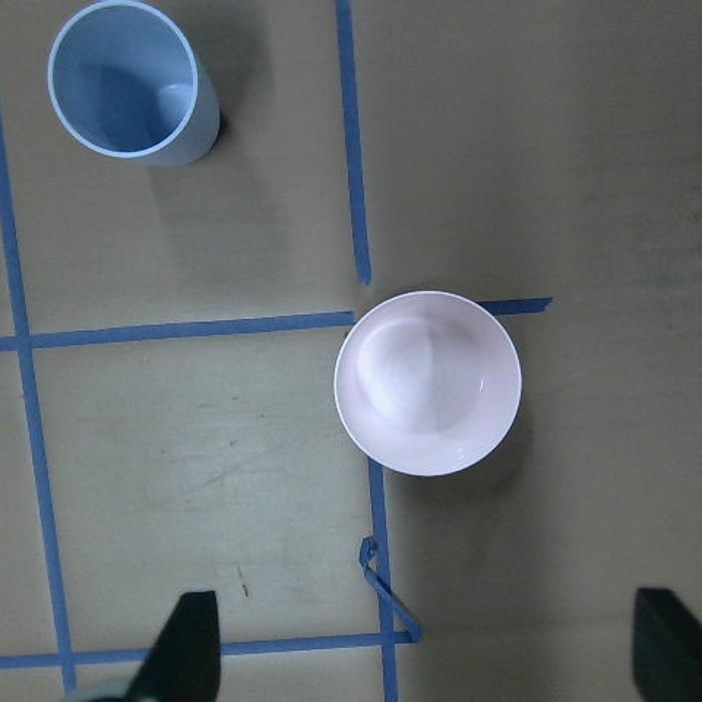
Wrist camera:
How far to go forward till I'm level with the pale pink bowl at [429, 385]? Round it.
~31 centimetres

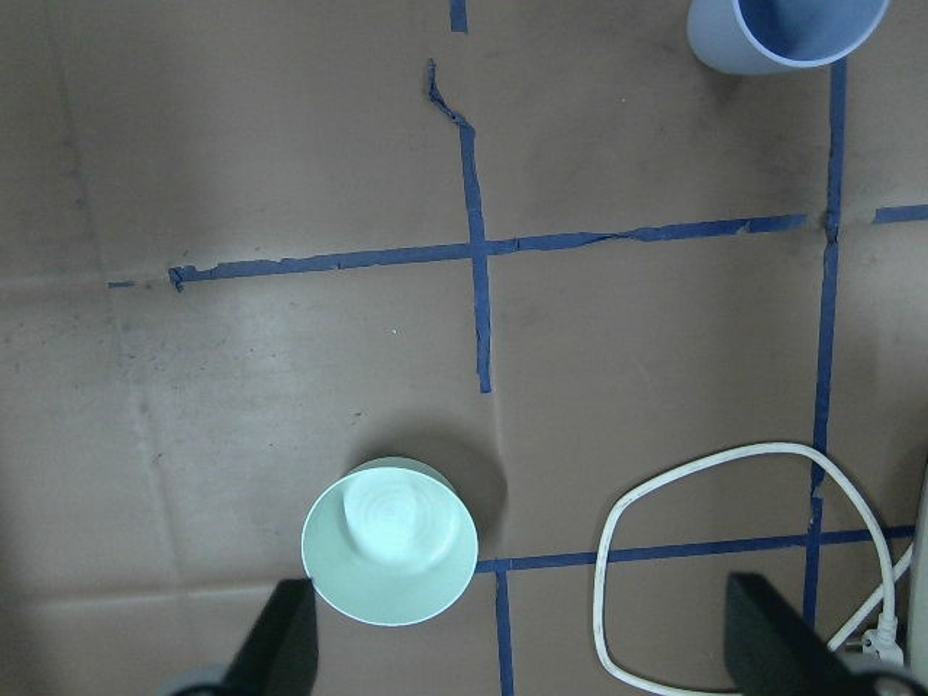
How far to go forward till I'm level with the mint-green bowl at [389, 541]? Round it.
~33 centimetres

